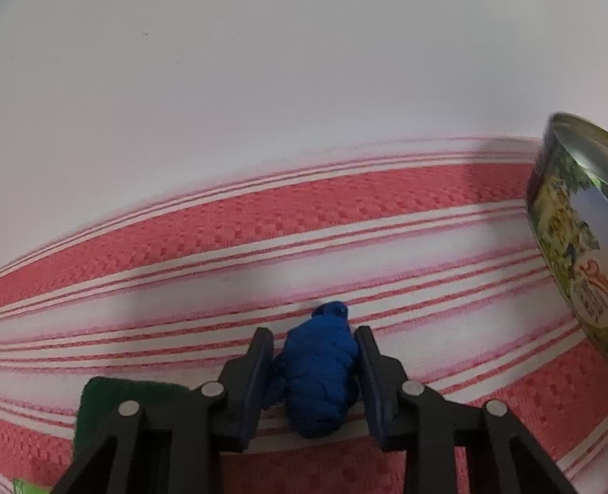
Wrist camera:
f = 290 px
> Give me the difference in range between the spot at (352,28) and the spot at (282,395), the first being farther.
Roughly 0.078 metres
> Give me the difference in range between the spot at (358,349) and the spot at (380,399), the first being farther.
Roughly 0.033 metres
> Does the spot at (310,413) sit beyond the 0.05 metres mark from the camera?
Yes
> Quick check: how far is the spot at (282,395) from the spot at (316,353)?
Roughly 0.022 metres
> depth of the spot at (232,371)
Roughly 0.088 metres
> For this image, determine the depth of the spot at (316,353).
Roughly 0.104 metres
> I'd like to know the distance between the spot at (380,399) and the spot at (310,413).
Roughly 0.033 metres
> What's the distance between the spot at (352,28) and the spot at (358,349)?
Roughly 0.229 metres
